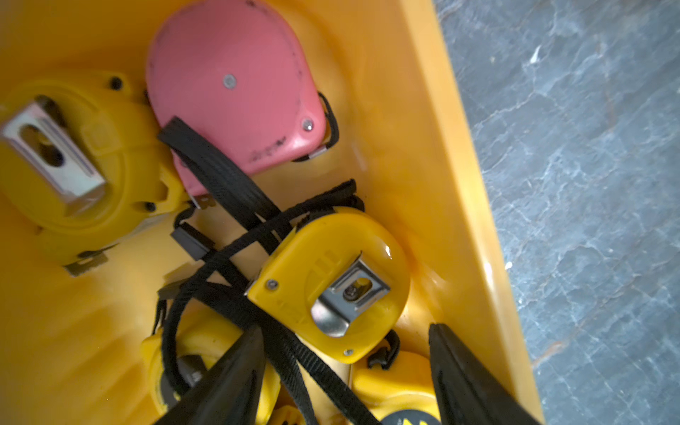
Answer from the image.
Is the target, the tape measure at (88, 174), left or right of where the fingers are?
Options: right | left
left
Which way is the clip-up yellow measure at (331, 284) from the fingertips, left or right, and how far?
Left by 0.4 cm
how much further forward from fingertips to the tape measure at (88, 174)
1.4 cm
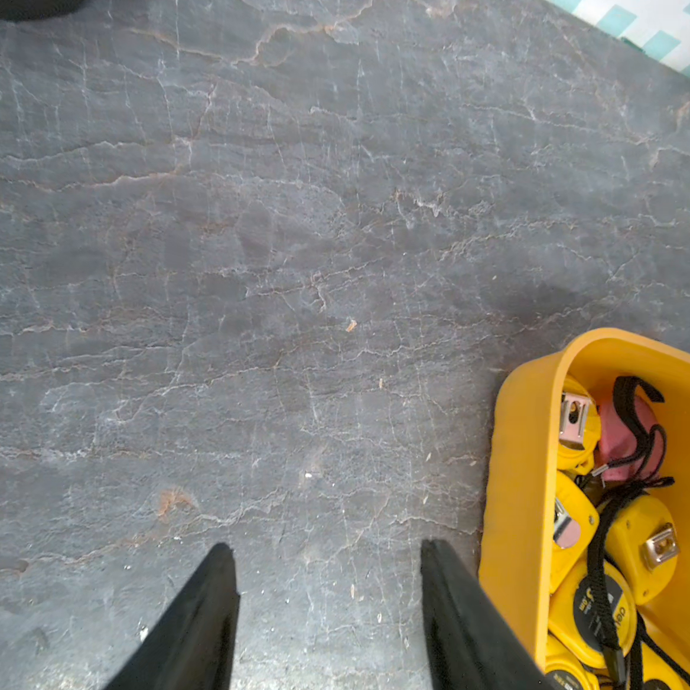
Is the target, the tape measure at (576, 683), left or right of where the fingers are?
Options: right | left
right
how much further forward from fingertips to the tape measure at (576, 683)
Options: 2.5 cm | 0.6 cm | 5.3 cm | 1.2 cm
5.3 cm
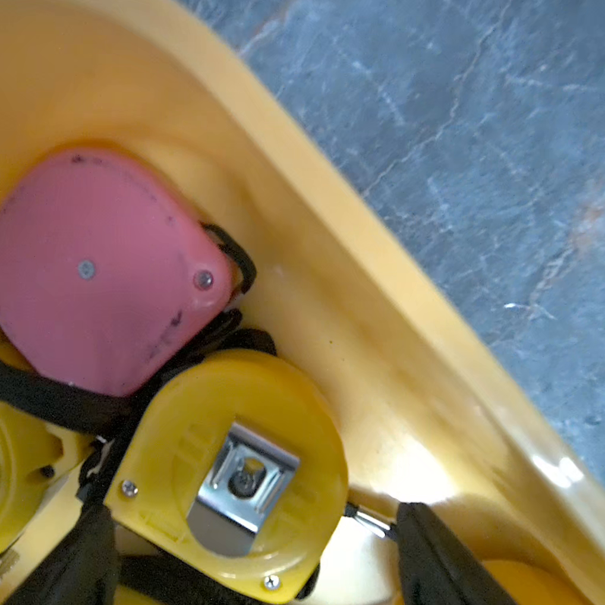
how much further forward from fingertips to the clip-up yellow measure at (230, 480)
0.6 cm
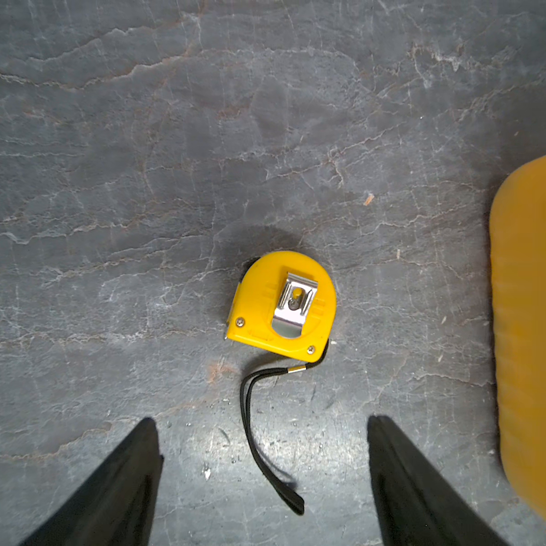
how much further forward from fingertips to the clip-up yellow measure at (281, 317)
Options: 11.2 cm | 7.5 cm
7.5 cm
